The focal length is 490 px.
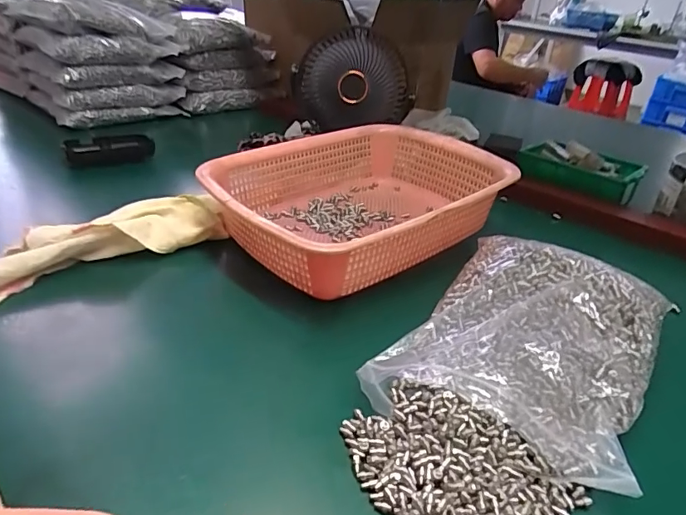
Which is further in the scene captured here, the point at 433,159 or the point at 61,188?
the point at 61,188

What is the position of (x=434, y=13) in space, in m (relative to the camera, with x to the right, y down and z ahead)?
(0.154, -0.408, 0.820)

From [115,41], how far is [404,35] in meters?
0.47

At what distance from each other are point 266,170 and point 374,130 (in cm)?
16.8

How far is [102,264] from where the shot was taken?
45.6 centimetres

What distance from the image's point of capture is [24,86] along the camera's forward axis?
0.87m

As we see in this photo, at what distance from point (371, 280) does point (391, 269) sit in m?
0.02

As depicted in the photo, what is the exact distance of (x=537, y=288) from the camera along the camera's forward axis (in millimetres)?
381

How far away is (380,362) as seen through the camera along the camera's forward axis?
32.9 cm

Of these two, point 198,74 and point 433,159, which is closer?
point 433,159

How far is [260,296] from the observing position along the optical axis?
516 mm

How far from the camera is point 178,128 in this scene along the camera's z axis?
89.4 cm

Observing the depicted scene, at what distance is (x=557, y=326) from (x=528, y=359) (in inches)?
1.34

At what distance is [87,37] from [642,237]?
82.5 cm

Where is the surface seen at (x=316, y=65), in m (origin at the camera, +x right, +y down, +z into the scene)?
(-0.037, -0.265, 0.676)

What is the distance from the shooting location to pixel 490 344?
0.36 m

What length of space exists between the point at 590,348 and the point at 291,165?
362mm

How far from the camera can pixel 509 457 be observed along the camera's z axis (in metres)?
0.29

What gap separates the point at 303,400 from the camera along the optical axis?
1.966 feet

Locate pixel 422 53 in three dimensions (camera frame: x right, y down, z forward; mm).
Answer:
(140, -361, 867)

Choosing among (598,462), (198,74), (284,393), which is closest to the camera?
(598,462)

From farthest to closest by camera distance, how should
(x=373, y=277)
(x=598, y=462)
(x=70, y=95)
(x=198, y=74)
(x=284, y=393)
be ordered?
(x=198, y=74) → (x=70, y=95) → (x=284, y=393) → (x=373, y=277) → (x=598, y=462)

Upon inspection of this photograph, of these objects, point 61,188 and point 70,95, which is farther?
point 61,188
